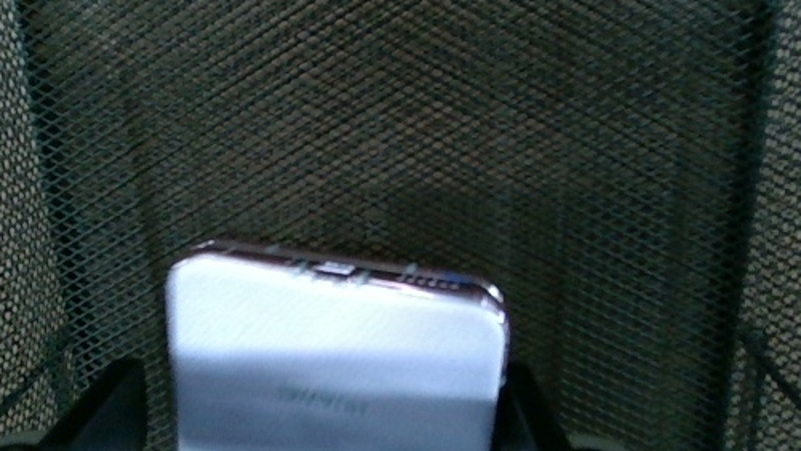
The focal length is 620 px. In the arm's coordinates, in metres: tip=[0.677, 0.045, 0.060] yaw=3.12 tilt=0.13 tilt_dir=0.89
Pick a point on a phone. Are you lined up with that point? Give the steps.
Phone: pixel (331, 400)
Going straight down, the gripper lands at: (326, 379)
Gap right in the image ≈ 0.006 m
Gap up in the image ≈ 0.014 m (as if seen from straight overhead; perspective puts the point's pixel below the landing spot)
Image right, in the arm's axes = (cos(yaw), sin(yaw)) = (cos(3.12), sin(3.12)) = (-1.000, 0.022)
Image up, in the arm's axes = (-sin(yaw), cos(yaw)) = (-0.022, -1.000)
Move = gap right × image right + gap up × image up = 0.006 × (-1.000, 0.022) + 0.014 × (-0.022, -1.000) = (-0.006, -0.014) m
Goal = tip + move = (0.677, 0.045) + (-0.006, -0.014) = (0.671, 0.031) m
Distance to move = √((-0.006)² + (-0.014)²) = 0.015 m
Lined up (within 0.02 m)? 0.015 < 0.02, so yes
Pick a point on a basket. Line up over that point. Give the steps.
Basket: pixel (379, 56)
Going straight down, the gripper lands at: (326, 379)
Gap right in the image ≈ 0.012 m
Gap up in the image ≈ 0.081 m
Image right, in the arm's axes = (cos(yaw), sin(yaw)) = (cos(3.12), sin(3.12)) = (-1.000, 0.022)
Image up, in the arm's axes = (-sin(yaw), cos(yaw)) = (-0.022, -1.000)
Move = gap right × image right + gap up × image up = 0.012 × (-1.000, 0.022) + 0.081 × (-0.022, -1.000) = (-0.014, -0.081) m
Goal = tip + move = (0.677, 0.045) + (-0.014, -0.081) = (0.663, -0.036) m
Distance to move = √((-0.014)² + (-0.081)²) = 0.082 m
Lined up already (within 0.02 m)? 0.082 ≥ 0.02, so no
